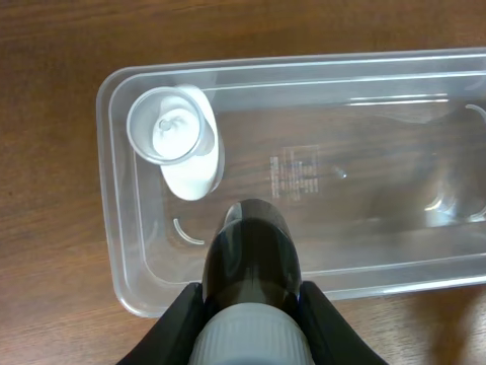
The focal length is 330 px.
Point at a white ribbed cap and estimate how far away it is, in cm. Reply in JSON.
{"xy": [250, 336], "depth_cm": 6.8}
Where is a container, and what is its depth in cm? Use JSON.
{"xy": [368, 141], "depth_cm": 28.4}
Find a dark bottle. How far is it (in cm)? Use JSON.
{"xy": [252, 274], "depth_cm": 9.0}
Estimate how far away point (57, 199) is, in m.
0.264
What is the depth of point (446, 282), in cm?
19.1
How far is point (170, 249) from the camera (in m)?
0.273
